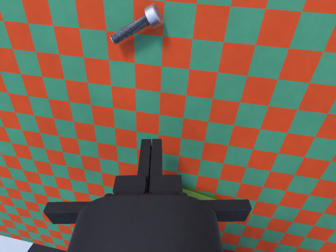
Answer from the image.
Q: Can you see whether the bolt near (x=147, y=20) or point (x=274, y=231) is farther from the camera?
A: Point (x=274, y=231).
Q: How far into the scene is point (x=64, y=8), counting from the camera? Use centimetres.
A: 13 centimetres.
Q: What distance is point (x=28, y=21) from the camera at? Use centimetres.
A: 13 centimetres.
Q: Could you estimate how far point (x=13, y=187) is from the camera? Use centimetres.
A: 24 centimetres.
Q: At what distance from the camera does point (x=230, y=223) appear? Use centimetres.
A: 20 centimetres.
Q: Camera distance of point (x=335, y=15)? Use centimetres.
A: 10 centimetres.
Q: Less than 6 centimetres from the camera: is that where point (x=149, y=59) is? Answer yes or no.
A: No.
Q: If you measured straight from point (x=274, y=231) to the bolt near (x=147, y=20) with a ruler, what would you get? Use centimetres.
A: 21 centimetres.
